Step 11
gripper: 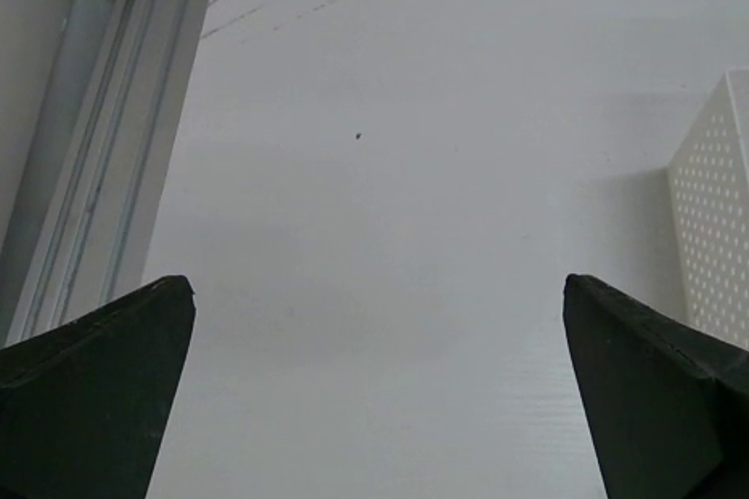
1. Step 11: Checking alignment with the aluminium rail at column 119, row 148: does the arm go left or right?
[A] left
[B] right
A
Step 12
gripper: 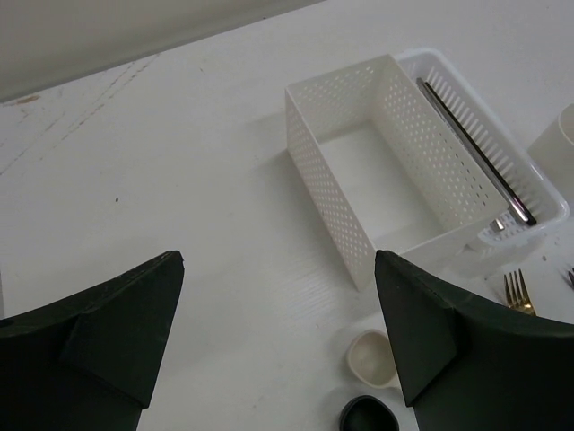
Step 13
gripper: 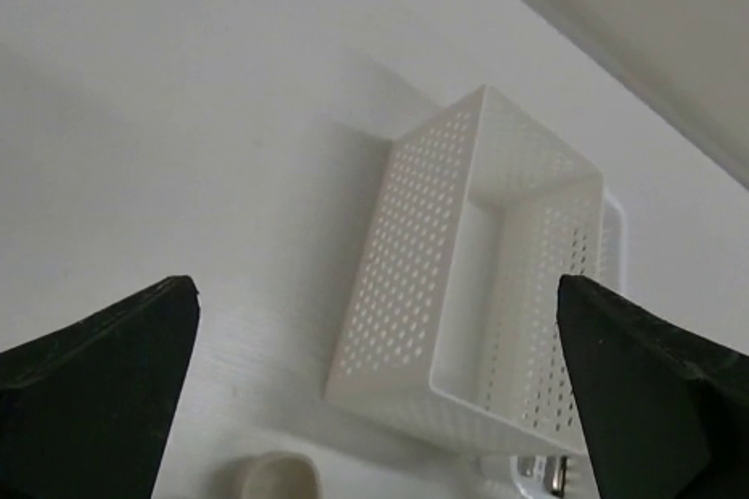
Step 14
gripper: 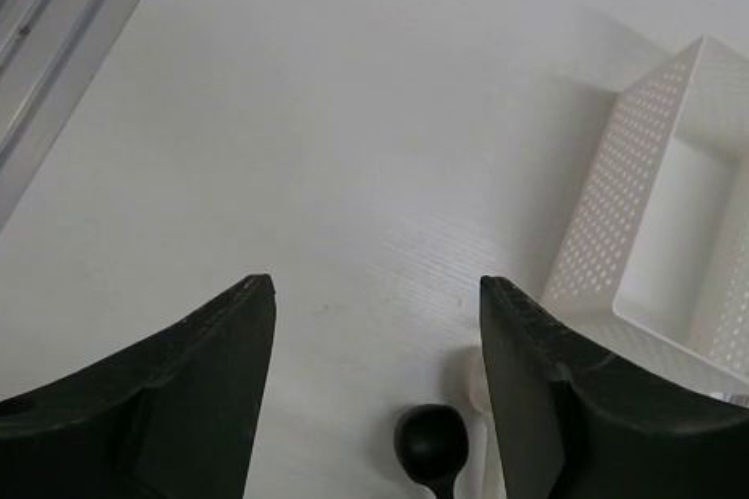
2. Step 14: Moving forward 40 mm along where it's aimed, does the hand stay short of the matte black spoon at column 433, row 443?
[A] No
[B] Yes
B
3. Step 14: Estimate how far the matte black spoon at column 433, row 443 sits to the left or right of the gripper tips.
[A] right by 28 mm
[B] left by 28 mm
A
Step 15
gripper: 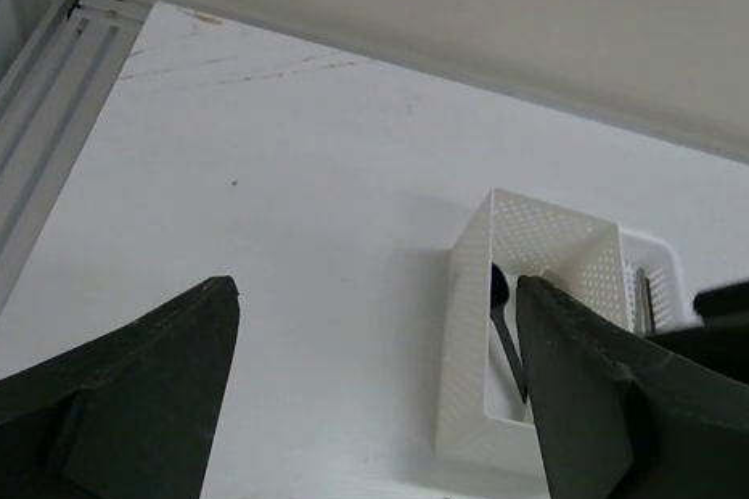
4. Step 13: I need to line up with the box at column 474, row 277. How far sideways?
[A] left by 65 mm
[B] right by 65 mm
B
